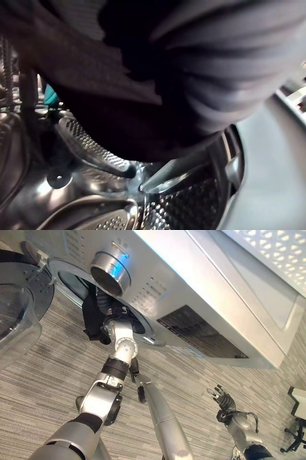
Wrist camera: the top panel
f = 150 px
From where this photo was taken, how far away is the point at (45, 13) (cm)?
Roughly 6.6 centimetres from the viewpoint.
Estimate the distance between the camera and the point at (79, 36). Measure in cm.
The camera is 6.7 centimetres from the point at (79, 36).
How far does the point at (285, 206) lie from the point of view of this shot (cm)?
I'd estimate 7.9 centimetres.
